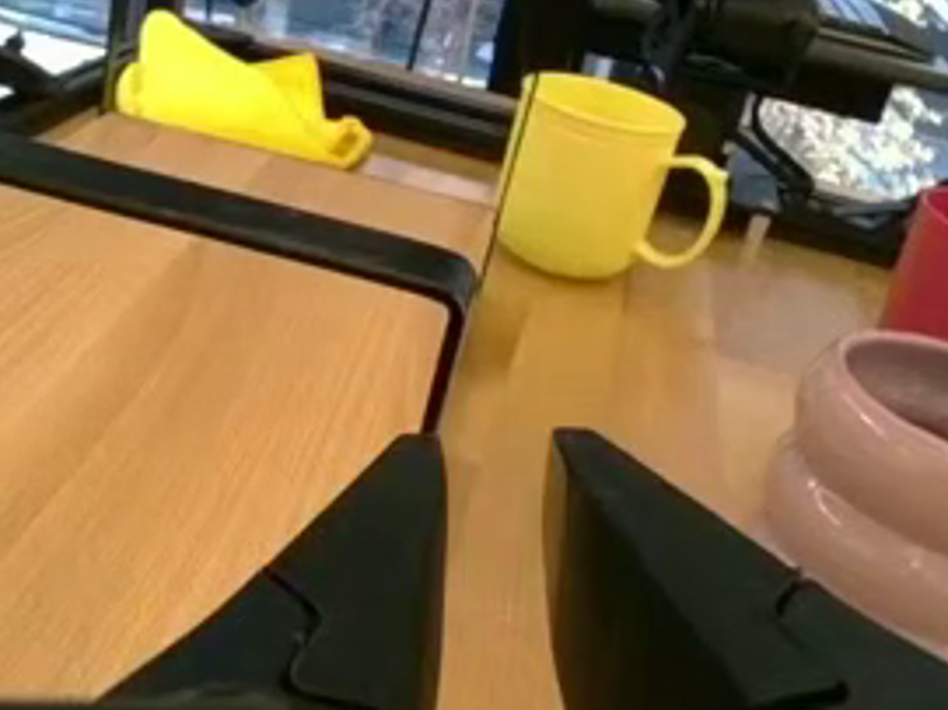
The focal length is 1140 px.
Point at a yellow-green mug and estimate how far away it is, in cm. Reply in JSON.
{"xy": [599, 131], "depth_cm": 57.1}
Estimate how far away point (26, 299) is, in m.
0.457
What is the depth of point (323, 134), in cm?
68.6
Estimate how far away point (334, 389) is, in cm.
45.0
